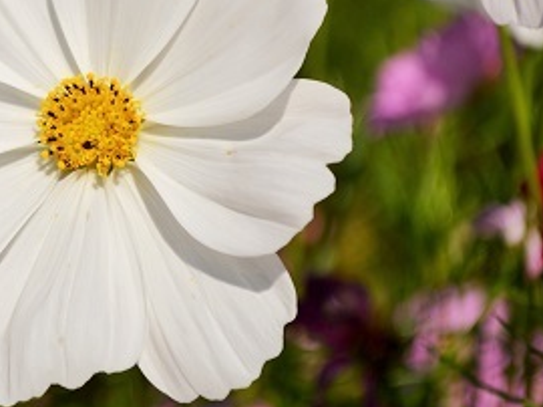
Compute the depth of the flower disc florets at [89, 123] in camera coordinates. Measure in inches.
12.8 inches
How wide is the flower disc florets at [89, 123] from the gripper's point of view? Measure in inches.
0.6 inches
